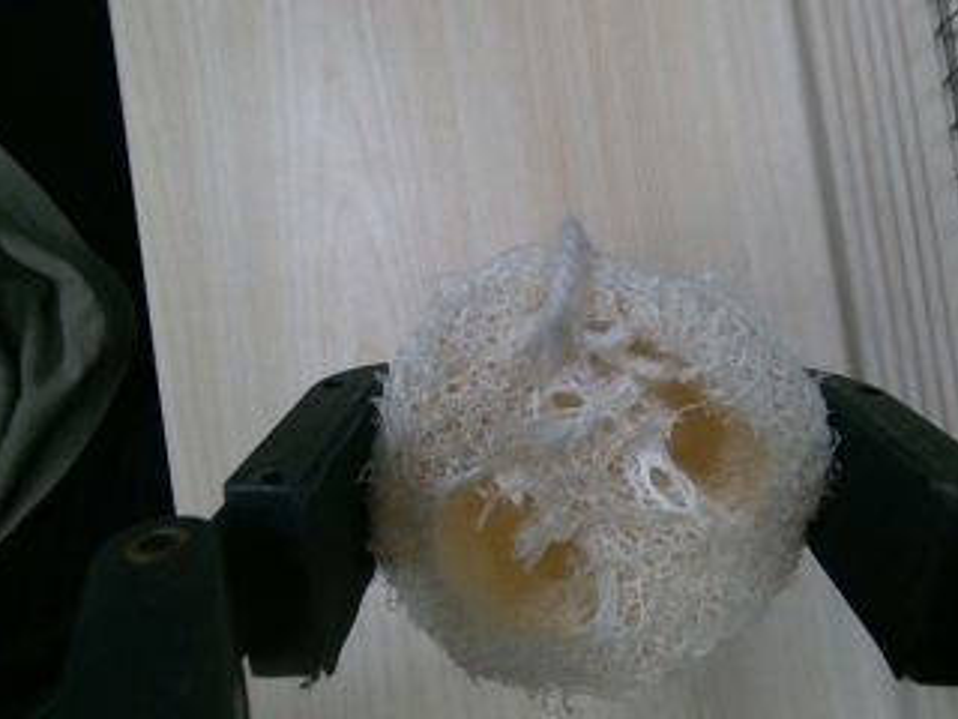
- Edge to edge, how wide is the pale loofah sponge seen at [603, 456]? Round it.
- 5 centimeters
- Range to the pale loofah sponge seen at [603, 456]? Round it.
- 7 centimeters
